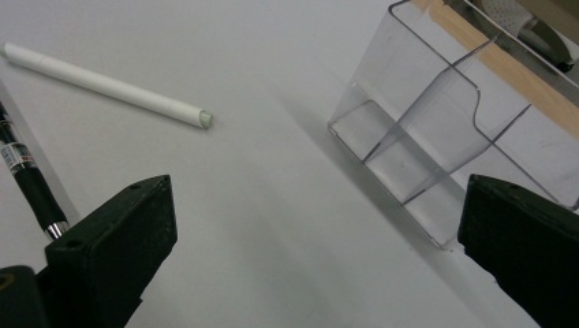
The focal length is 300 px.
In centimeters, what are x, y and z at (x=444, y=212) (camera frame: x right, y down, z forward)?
(11.6, 3.6, 22.1)

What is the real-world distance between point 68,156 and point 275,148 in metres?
0.130

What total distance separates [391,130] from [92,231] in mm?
168

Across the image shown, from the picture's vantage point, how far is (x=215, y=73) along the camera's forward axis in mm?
238

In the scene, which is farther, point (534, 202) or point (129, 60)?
point (129, 60)

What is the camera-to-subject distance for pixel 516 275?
7.2cm

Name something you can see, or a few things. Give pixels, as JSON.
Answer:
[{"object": "clear divided holder", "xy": [436, 129]}]

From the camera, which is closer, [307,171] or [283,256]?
[283,256]

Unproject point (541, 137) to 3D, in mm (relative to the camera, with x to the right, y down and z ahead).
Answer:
(245, -26, 285)

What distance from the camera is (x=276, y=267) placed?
0.177 meters

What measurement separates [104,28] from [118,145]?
11.3 centimetres

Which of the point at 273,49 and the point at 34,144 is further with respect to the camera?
the point at 273,49

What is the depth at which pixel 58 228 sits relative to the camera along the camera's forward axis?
0.155m

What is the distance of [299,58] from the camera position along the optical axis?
26.7cm

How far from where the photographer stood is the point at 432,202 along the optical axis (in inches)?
8.80

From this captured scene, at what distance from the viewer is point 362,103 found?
19.3 cm

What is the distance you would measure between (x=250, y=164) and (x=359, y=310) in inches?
4.51

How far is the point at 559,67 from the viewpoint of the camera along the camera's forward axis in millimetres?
1482
